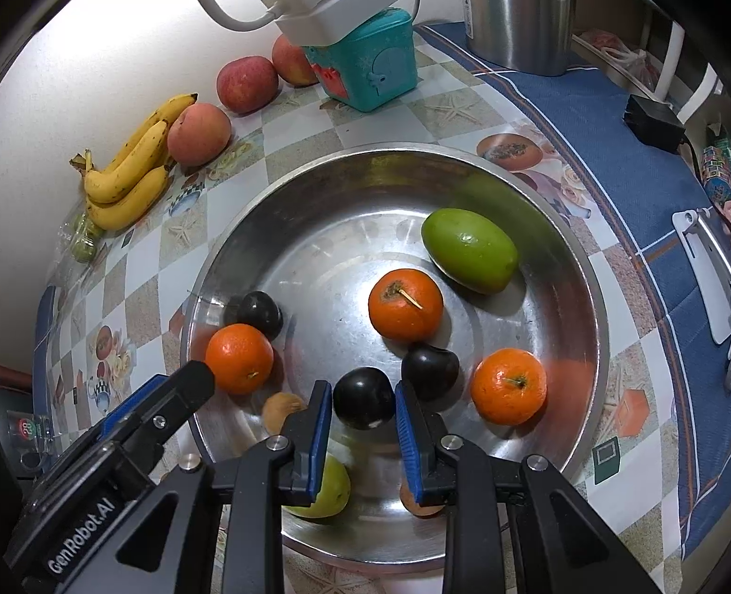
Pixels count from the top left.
Query: What's the distance from my viewpoint to pixel (401,99)? [m] Just the number.
Result: 0.219
Query: Now find how far pixel (430,75) is from pixel (427,475). [m] Just the number.
Result: 0.323
Query: Which object has the greater depth, pixel (430,75) or pixel (491,182)?
Result: pixel (430,75)
Query: For the log: distance between pixel (401,99) and pixel (491,182)? [m] Just the number.
Result: 0.147
Query: Which is further into the scene, pixel (427,475) or pixel (319,160)?
Result: pixel (319,160)
Query: the depth at pixel (373,102)? [m] Just the number.
Result: 0.211
